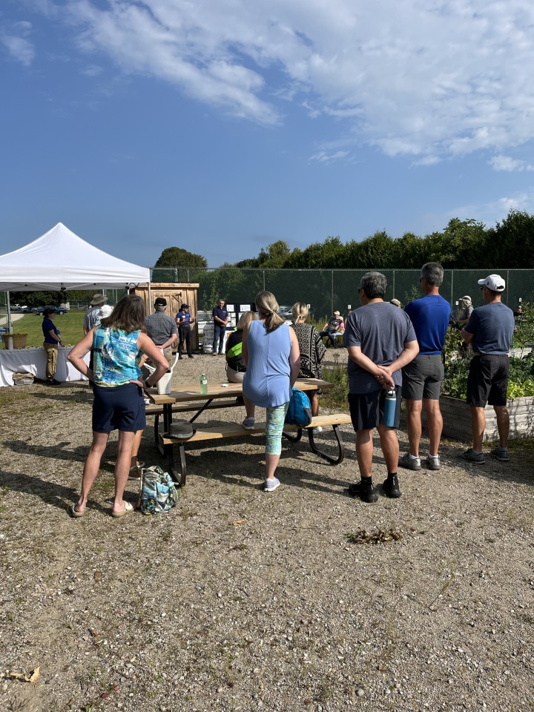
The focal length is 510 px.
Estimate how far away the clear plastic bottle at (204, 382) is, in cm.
512.5
